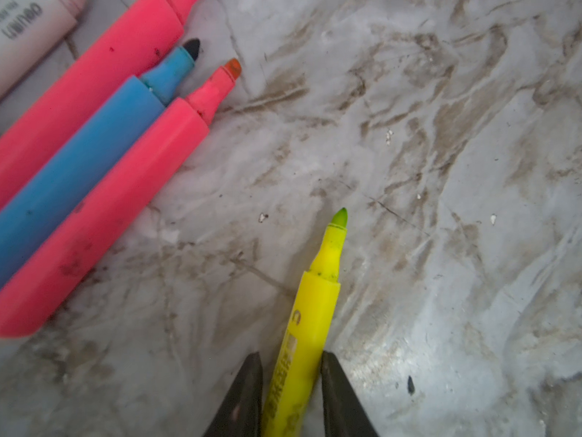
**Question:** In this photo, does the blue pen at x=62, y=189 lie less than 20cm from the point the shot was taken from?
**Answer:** yes

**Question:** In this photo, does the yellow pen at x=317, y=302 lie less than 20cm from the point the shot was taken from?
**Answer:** yes

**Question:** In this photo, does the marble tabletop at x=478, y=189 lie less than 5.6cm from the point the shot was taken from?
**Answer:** no

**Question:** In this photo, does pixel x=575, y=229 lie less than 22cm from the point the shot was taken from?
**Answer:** yes

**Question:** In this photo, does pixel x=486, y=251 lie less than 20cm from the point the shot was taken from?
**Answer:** yes

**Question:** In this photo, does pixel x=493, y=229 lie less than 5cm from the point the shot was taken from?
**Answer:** no

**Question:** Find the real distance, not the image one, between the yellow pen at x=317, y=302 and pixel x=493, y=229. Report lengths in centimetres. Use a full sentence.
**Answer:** Measured point to point, the yellow pen at x=317, y=302 and pixel x=493, y=229 are 8.8cm apart.

